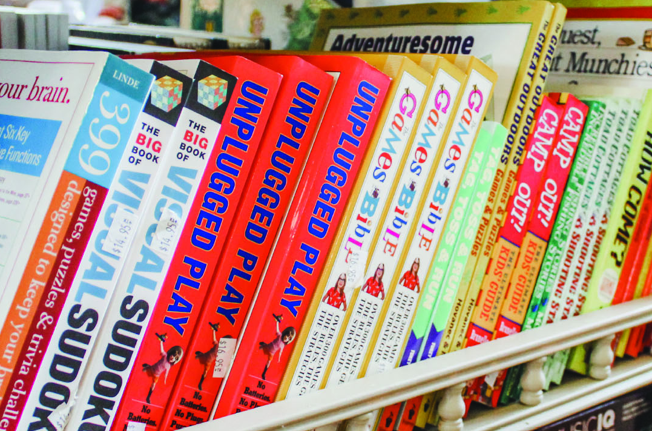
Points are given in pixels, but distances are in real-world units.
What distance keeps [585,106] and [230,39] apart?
1.85 feet

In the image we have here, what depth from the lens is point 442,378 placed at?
27.5 inches

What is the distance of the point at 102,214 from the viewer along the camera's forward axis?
567 millimetres

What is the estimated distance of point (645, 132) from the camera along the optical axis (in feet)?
2.78

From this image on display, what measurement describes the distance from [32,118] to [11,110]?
0.03 m

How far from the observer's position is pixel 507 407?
796 mm

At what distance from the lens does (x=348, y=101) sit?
25.5 inches

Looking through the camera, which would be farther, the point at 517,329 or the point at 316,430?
the point at 517,329

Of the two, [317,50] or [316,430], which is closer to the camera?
[316,430]

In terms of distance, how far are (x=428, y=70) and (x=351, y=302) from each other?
188 millimetres

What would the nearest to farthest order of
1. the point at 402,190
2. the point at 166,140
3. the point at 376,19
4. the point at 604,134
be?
1. the point at 166,140
2. the point at 402,190
3. the point at 604,134
4. the point at 376,19

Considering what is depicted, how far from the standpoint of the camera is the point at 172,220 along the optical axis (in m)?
0.60

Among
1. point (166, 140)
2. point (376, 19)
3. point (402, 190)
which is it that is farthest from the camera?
point (376, 19)

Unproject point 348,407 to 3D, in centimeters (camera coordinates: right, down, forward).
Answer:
(2, 14, 65)

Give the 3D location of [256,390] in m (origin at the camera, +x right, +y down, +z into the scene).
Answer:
(-0.05, 0.12, 0.65)

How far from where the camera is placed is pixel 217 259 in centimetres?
62

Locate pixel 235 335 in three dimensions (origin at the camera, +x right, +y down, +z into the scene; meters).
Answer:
(-0.06, 0.08, 0.64)

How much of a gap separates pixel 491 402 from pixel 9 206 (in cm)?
44

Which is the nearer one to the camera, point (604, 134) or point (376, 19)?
point (604, 134)

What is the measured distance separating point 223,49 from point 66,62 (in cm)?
52

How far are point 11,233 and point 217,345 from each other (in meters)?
0.15

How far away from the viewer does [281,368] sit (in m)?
0.65

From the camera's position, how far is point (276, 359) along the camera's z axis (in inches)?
25.6
